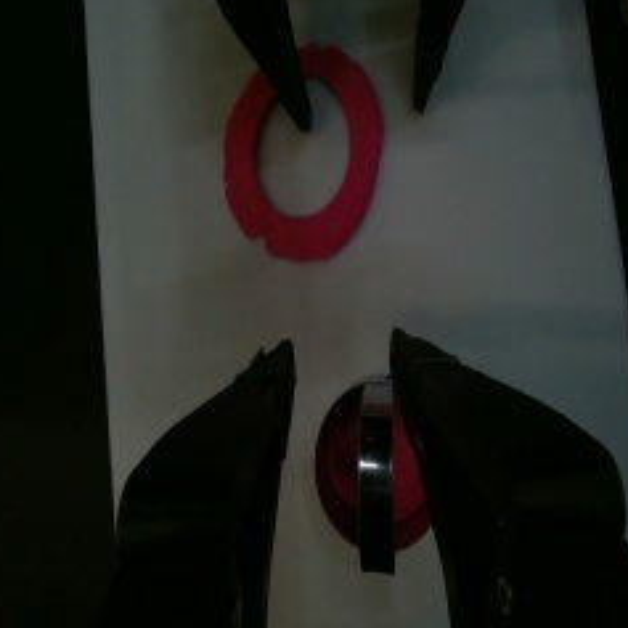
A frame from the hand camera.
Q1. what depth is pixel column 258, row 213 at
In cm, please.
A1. 21.2 centimeters

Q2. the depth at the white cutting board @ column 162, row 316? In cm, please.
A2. 22.2 centimeters

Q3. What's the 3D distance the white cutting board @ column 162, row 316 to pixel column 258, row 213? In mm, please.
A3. 66 millimeters

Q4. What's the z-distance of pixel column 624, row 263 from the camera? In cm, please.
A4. 18.0 centimeters

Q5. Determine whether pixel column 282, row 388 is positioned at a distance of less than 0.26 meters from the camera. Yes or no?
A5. yes

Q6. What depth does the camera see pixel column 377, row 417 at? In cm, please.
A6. 14.3 centimeters

